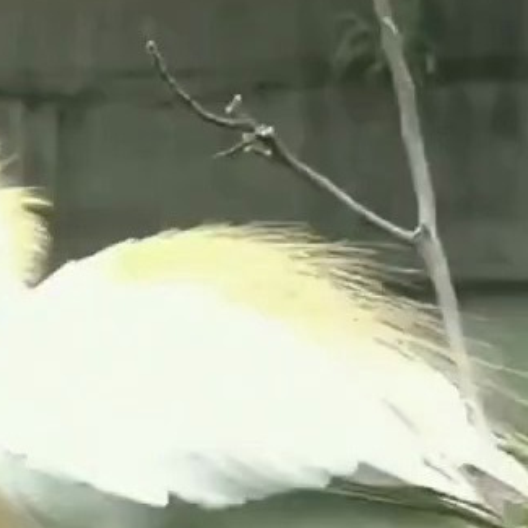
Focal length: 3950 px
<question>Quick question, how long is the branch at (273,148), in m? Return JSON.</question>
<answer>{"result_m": 0.15}</answer>
